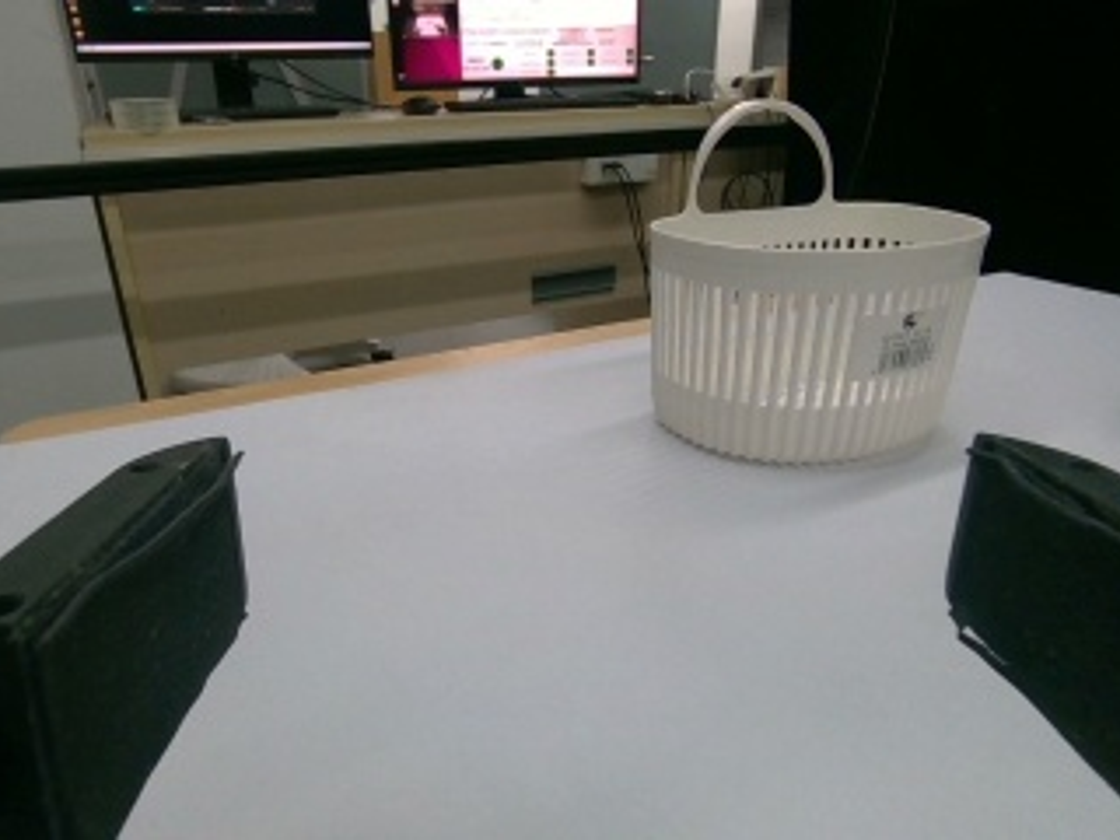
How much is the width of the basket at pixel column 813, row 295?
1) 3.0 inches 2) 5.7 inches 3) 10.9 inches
2)
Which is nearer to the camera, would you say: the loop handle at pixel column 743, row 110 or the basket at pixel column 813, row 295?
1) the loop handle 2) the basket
2)
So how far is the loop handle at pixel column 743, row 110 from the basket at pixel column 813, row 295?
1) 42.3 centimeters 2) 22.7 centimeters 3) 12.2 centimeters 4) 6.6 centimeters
3)
